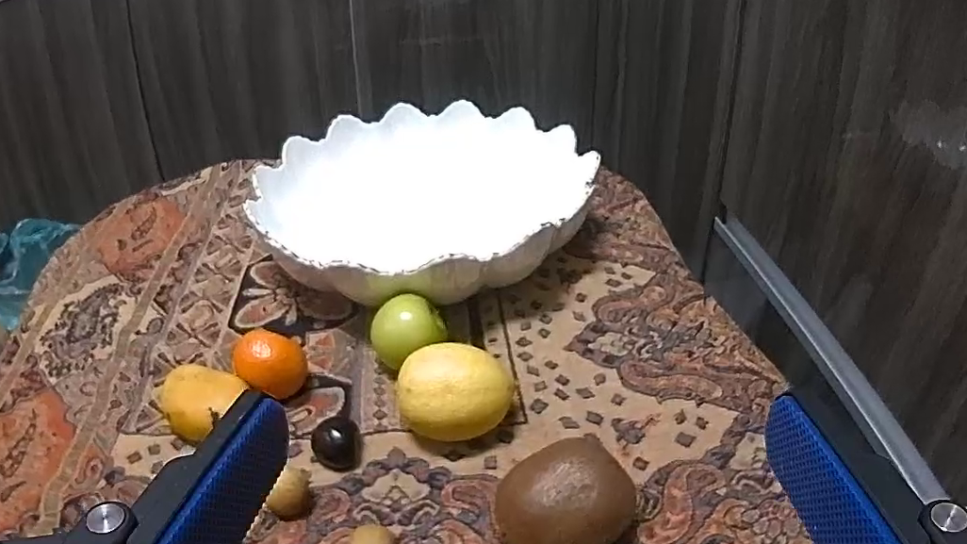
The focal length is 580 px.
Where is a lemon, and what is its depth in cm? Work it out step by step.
Pixel: (451, 388)
Endpoints: (396, 392), (512, 392)
Size in the image = 512 − 396 = 116 px
Real size ≈ 6.0 cm
Depth = focal length × real size ÷ size in the image = 580 × 6.0 ÷ 116 = 30.0 cm
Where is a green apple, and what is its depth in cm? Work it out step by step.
Pixel: (404, 324)
Endpoints: (373, 347), (436, 308)
Size in the image = √((436 − 373)² + (347 − 308)²) = 74 px
Real size ≈ 4.5 cm
Depth = focal length × real size ÷ size in the image = 580 × 4.5 ÷ 74 = 35.3 cm
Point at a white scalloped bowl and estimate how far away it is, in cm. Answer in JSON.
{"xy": [447, 206], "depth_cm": 53.2}
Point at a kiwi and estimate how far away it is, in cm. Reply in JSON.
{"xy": [566, 503], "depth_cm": 22.5}
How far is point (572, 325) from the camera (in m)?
0.39
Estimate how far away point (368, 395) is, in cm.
33.2
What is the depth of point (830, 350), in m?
0.45
